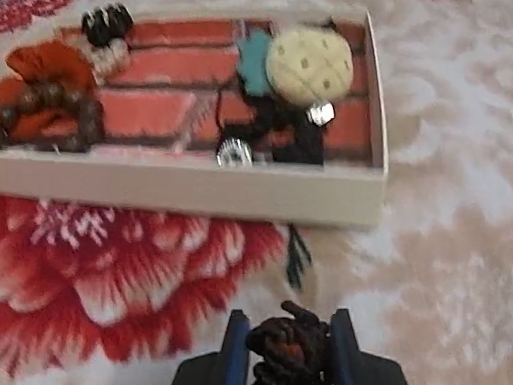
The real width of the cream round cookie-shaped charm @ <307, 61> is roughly 55 millimetres.
